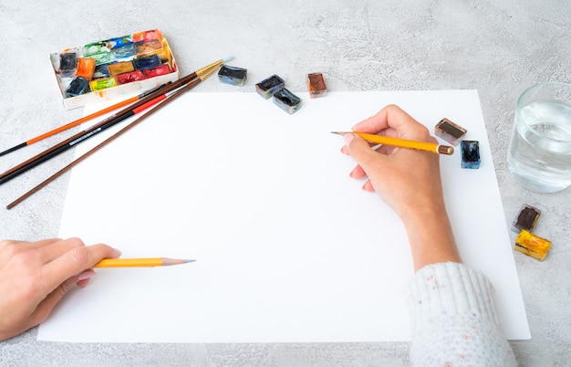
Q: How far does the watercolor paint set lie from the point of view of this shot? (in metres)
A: 0.897 m.
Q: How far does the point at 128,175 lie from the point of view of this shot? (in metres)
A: 0.837 m.
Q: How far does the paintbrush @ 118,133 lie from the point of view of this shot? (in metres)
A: 0.865 m.
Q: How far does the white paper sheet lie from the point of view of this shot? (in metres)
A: 0.798 m.
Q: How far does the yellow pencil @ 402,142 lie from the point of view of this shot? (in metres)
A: 0.801 m.
